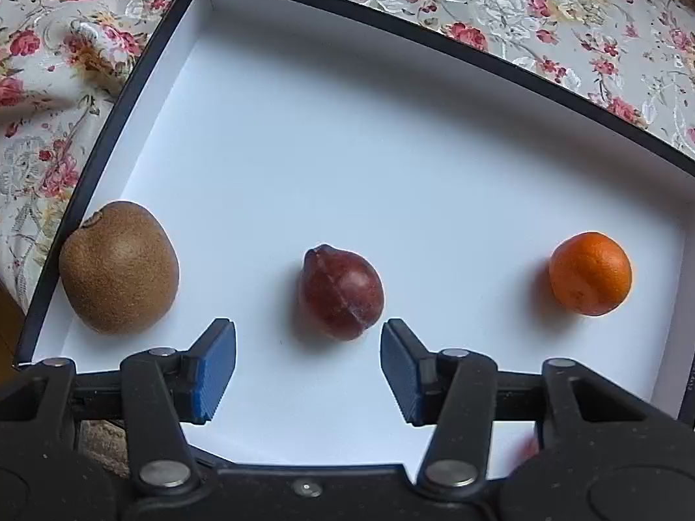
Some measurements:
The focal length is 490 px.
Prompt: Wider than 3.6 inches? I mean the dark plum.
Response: No

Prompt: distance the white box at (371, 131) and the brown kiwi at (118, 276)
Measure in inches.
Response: Just about 5.6 inches.

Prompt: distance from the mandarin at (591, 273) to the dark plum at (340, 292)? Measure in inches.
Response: About 4.6 inches apart.

